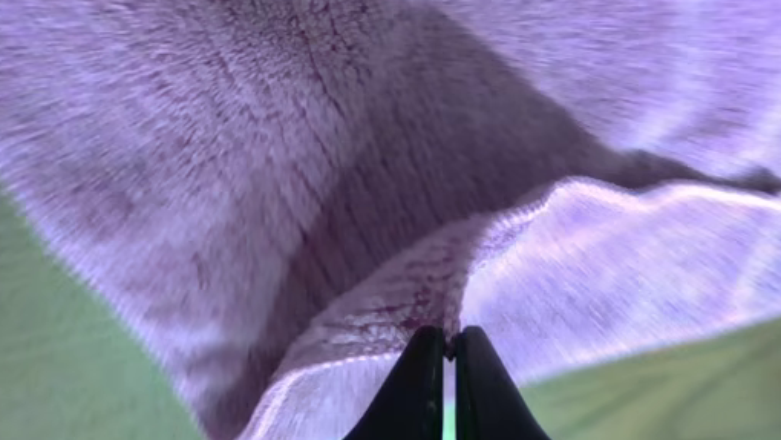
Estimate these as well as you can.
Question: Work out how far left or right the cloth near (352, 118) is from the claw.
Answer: 2.4 centimeters to the left or so.

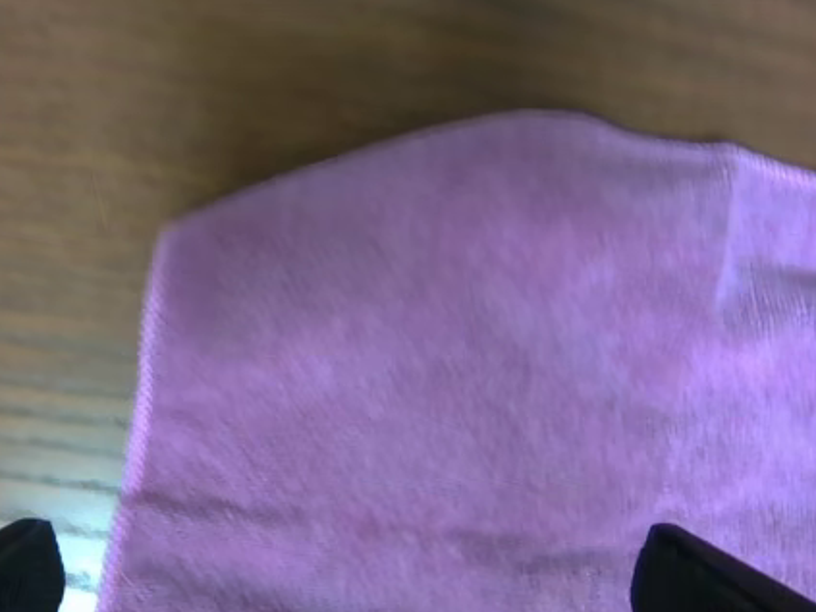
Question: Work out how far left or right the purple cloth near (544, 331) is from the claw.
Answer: 6.7 centimeters to the right or so.

